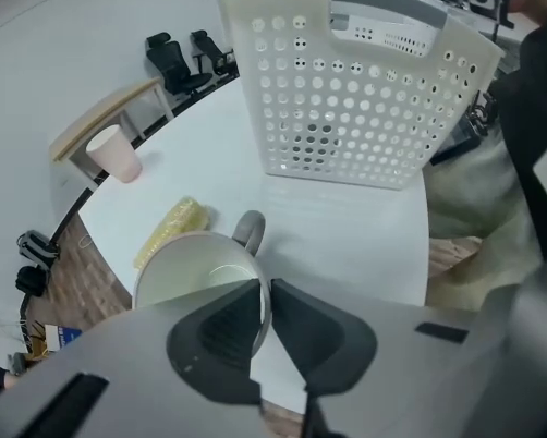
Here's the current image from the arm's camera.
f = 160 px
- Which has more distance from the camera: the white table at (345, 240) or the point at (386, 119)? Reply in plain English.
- When the point at (386, 119) and the white table at (345, 240) are compared by camera distance, the farther is the white table at (345, 240).
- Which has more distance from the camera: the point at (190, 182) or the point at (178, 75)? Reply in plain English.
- When the point at (178, 75) and the point at (190, 182) are compared by camera distance, the farther is the point at (178, 75).
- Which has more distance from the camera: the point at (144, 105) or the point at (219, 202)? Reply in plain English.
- When the point at (219, 202) and the point at (144, 105) are compared by camera distance, the farther is the point at (144, 105).
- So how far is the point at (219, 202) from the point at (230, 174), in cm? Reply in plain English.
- The segment joining the point at (219, 202) and the point at (230, 174) has a length of 5.2 centimetres.
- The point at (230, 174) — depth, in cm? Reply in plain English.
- The point at (230, 174) sits 24.8 centimetres from the camera.
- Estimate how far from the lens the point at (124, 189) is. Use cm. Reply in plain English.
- Measured from the camera, the point at (124, 189) is 25.2 centimetres away.
